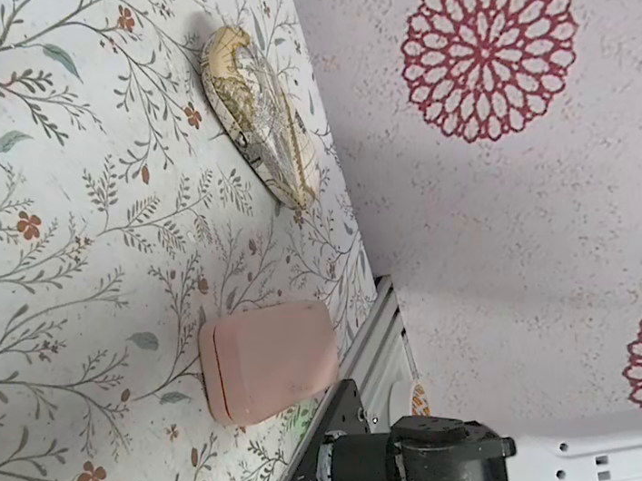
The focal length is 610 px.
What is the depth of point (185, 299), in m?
0.399
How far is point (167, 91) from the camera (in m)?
0.414
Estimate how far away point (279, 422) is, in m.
0.482
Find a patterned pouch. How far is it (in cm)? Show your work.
Pixel: (265, 114)
Opposite edges: (209, 37), (314, 202)
Apparent size = sqrt((314 - 209)^2 + (202 - 37)^2) = 196 px
Actual size ≈ 15.2 cm
Distance from the camera = focal length * actual size / apparent size = 610 * 15.2 / 196 = 47.3 cm
